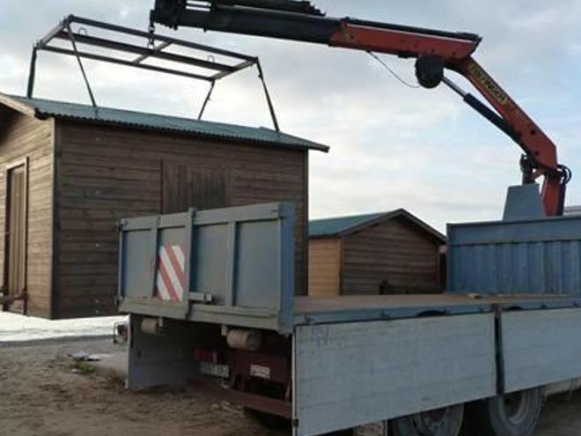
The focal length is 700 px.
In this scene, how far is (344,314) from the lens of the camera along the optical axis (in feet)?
17.9

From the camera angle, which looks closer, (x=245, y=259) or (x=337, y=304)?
(x=245, y=259)

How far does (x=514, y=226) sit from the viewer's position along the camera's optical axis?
32.5ft

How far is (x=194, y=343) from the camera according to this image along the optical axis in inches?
277

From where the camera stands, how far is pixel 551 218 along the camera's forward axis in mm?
9548

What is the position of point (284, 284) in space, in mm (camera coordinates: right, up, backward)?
(-41, -475, -5027)

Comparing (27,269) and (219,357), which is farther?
(27,269)

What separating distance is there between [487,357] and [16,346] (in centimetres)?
1268

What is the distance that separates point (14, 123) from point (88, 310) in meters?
3.74

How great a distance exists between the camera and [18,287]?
1153 cm

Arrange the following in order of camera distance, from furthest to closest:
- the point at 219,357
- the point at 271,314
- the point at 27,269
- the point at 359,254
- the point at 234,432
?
the point at 359,254 > the point at 27,269 > the point at 234,432 > the point at 219,357 > the point at 271,314

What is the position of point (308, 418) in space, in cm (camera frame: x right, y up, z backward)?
(13, -146, -506)

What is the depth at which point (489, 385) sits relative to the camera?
22.2 ft

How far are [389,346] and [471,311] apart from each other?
1.30m

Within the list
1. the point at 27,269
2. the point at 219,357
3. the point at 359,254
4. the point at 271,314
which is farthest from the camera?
the point at 359,254

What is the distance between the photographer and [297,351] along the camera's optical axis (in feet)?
16.6

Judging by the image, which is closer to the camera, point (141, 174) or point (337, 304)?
point (337, 304)

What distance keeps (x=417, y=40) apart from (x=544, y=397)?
603cm

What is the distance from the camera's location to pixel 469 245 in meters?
10.4

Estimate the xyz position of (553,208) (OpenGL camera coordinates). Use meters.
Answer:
(4.45, 0.16, -11.82)

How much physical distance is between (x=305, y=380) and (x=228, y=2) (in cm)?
598

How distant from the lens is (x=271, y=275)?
5.16m

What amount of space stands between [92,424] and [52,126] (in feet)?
14.7
